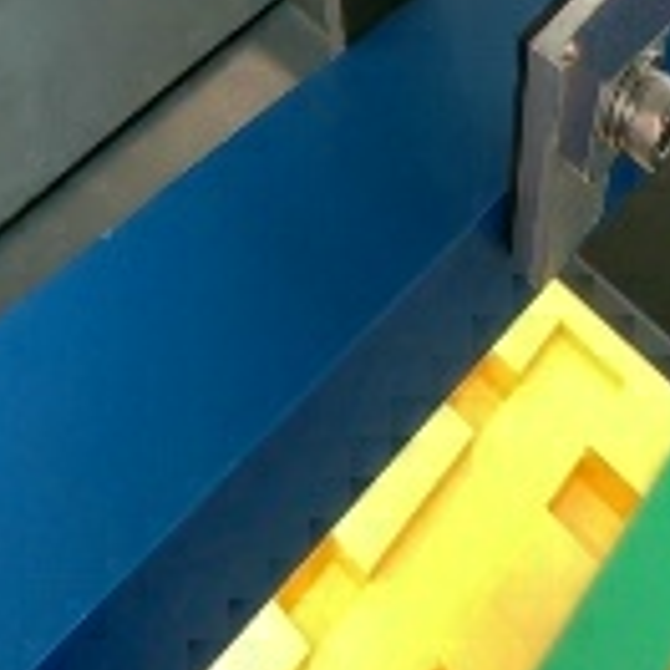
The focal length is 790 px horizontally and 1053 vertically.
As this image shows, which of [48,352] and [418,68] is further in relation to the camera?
[418,68]

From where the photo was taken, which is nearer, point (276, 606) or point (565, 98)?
point (565, 98)

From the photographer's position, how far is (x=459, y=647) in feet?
1.05

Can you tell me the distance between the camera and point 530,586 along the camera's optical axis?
328mm

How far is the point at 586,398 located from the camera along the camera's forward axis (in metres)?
0.37

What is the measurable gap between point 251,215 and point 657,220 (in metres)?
0.35

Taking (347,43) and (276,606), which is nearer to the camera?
(347,43)

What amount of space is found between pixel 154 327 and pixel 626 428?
11.34 inches

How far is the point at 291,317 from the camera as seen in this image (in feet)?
0.39

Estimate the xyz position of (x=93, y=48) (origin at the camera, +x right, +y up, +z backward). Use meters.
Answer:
(-0.150, 0.136, -0.511)

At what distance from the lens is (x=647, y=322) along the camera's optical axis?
0.44m

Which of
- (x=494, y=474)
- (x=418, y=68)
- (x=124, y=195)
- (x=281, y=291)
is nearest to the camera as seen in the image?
(x=281, y=291)

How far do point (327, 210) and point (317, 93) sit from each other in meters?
0.02

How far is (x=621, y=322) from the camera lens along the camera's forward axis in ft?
1.45

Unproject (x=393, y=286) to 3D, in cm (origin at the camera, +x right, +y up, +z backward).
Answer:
(0.9, 0.6, -12.1)

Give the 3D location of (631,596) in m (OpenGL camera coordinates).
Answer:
(0.114, -0.076, -0.296)

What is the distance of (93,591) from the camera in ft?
0.33

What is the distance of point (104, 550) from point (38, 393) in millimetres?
22

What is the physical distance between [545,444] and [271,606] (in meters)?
0.13

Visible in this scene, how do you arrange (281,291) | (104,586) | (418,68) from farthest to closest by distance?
(418,68)
(281,291)
(104,586)

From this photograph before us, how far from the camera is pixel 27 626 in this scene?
0.10m

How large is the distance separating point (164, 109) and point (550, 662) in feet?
1.21

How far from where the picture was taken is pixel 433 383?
0.14 meters
